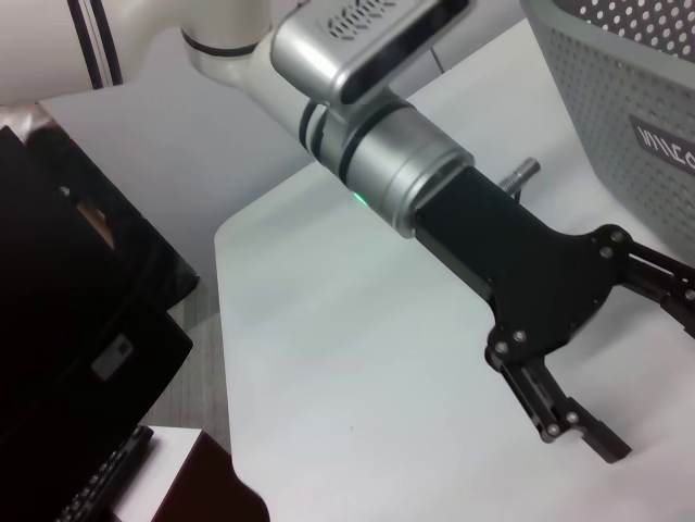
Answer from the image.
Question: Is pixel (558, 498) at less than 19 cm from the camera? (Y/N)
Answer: N

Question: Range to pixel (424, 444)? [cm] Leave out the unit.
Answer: 39.7

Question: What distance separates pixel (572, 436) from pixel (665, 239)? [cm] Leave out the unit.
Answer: 13.1

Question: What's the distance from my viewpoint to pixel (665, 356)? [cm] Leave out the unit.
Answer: 35.1

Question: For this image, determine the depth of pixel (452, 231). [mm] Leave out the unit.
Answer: 322

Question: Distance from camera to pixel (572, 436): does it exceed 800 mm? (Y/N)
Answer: N

